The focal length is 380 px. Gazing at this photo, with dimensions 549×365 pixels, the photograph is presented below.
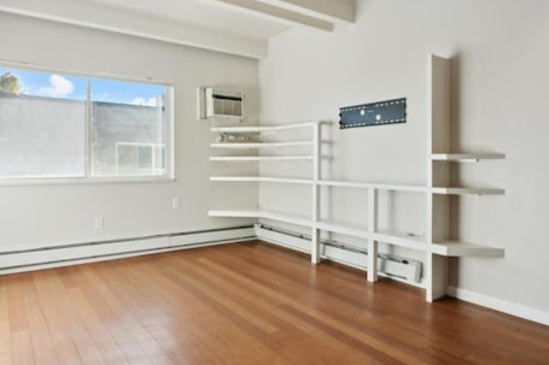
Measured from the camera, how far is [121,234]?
456 cm

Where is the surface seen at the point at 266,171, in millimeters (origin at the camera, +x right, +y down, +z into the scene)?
(-119, -161, 5442)

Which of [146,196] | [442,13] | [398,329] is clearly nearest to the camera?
[398,329]

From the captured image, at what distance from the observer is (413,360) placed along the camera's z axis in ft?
7.25

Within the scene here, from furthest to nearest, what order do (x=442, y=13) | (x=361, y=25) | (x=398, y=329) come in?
(x=361, y=25), (x=442, y=13), (x=398, y=329)

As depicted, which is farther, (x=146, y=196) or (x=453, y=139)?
(x=146, y=196)

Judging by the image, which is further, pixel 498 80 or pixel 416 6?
pixel 416 6

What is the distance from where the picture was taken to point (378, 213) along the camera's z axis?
3.79 m

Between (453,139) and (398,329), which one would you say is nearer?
(398,329)

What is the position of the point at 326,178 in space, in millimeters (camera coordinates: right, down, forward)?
(603, -48, 4457)

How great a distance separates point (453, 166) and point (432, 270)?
871 mm

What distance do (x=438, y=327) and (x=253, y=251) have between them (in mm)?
2602

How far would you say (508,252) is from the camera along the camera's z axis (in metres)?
2.87

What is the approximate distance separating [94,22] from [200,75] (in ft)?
4.71

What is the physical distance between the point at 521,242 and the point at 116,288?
3.31 metres

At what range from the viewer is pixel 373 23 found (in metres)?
3.78

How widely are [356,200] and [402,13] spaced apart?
6.22ft

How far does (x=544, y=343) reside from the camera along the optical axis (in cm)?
241

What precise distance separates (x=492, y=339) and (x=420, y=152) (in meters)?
1.58

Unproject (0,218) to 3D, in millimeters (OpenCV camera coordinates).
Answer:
(-2719, 353, 3868)

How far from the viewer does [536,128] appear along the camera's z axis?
2.68 metres

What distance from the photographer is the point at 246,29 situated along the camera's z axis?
4.82 meters

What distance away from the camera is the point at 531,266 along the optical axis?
2.75 meters
